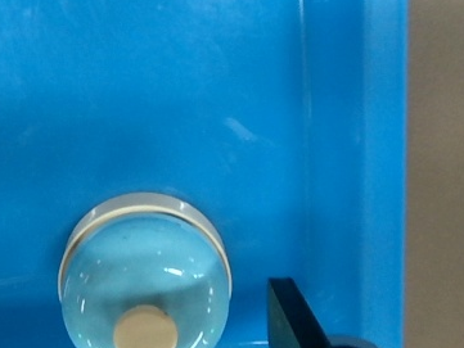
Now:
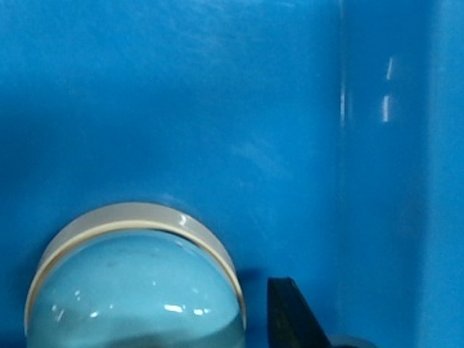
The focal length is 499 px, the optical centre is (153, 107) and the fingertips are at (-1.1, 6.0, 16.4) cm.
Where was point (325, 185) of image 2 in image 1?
[294, 176]
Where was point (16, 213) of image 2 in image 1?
[49, 202]
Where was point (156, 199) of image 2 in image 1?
[160, 190]
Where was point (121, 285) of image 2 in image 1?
[133, 254]
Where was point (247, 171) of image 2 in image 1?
[232, 165]
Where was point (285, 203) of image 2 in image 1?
[263, 191]
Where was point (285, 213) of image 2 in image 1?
[263, 200]
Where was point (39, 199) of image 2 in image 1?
[67, 191]
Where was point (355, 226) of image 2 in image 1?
[317, 210]
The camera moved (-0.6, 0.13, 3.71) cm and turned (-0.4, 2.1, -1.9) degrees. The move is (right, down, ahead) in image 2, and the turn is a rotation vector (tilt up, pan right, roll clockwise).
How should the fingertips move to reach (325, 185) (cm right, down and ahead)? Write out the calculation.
Same point in image 1: (294, 176)
Lens distortion: small
Corrected for the turn = (294, 176) rotated by (0.4, -2.1, 1.9) degrees = (272, 176)
Disparity in x = 272 - 325 = -53 px
Pixels from centre = 272 - 153 = 119 px
Depth = (focal length · move right - pixels from centre · move ahead) / disparity = (499 · (-0.6) - 119 · 3.71) / (-53) = (-299.4 - 441.49) / (-53) = -740.89 / (-53) = 14.0 cm
Right of the camera = (x - centre x) · depth / focal length = (325 - 153) · 14.0 / 499 = 4.8 cm
Down from the camera = (y - centre y) · depth / focal length = (185 - 107) · 14.0 / 499 = 2.2 cm
From the fingertips = (right, down, depth) - fingertips = (4.8, 2.2, 14.0) - (-1.1, 6.0, 16.4) = (5.9, -3.8, -2.4) cm
Between the fingers? no
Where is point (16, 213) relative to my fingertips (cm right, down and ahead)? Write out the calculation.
Same point in image 1: (49, 202)
Lens distortion: small
Corrected for the turn = (49, 202) rotated by (0.4, -2.1, 1.9) degrees = (27, 195)
Disparity in y = 195 - 213 = -18 px
Pixels from centre = 195 - 107 = 88 px
Depth = (focal length · move down - pixels from centre · move ahead) / disparity = (499 · 0.13 - 88 · 3.71) / (-18) = (64.87 - 326.48) / (-18) = -261.61 / (-18) = 14.5 cm
Right of the camera = (x - centre x) · depth / focal length = (16 - 153) · 14.5 / 499 = -4.0 cm
Down from the camera = (y - centre y) · depth / focal length = (213 - 107) · 14.5 / 499 = 3.1 cm
From the fingertips = (right, down, depth) - fingertips = (-4.0, 3.1, 14.5) - (-1.1, 6.0, 16.4) = (-2.9, -2.9, -1.9) cm
Between the fingers? no
